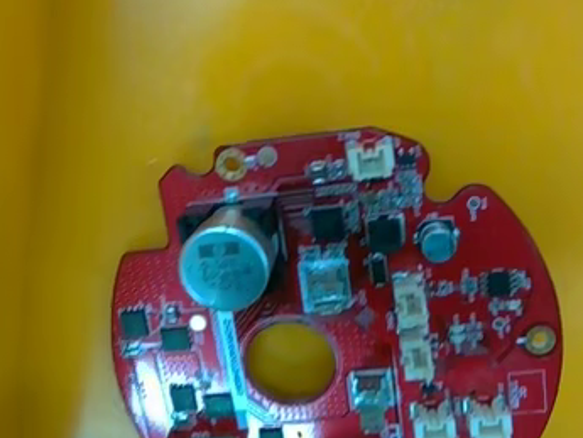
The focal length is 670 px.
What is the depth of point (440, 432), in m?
0.14
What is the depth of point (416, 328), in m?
0.13
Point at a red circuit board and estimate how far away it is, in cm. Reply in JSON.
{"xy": [467, 379], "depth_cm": 13.3}
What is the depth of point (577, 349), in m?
0.15
